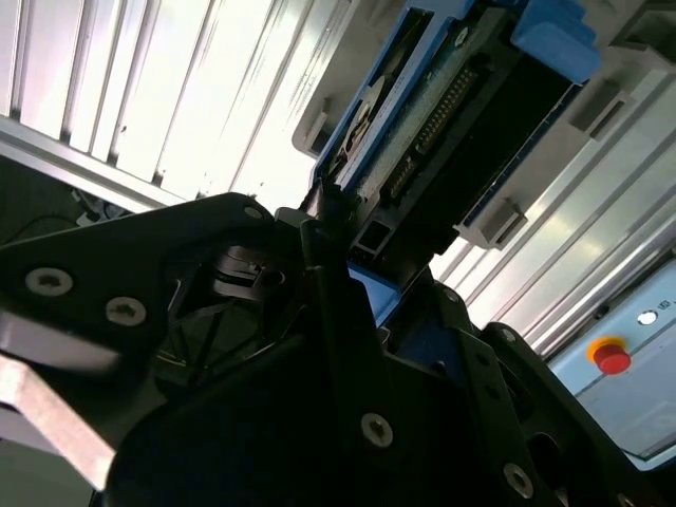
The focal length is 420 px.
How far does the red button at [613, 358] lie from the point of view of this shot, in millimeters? ~394 mm
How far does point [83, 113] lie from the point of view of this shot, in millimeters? ~341 mm
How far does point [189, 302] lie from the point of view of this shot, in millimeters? ~97 mm
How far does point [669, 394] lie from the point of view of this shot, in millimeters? ~447 mm
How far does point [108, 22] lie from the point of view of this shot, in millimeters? ~306 mm
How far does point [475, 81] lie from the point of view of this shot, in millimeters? ~98 mm
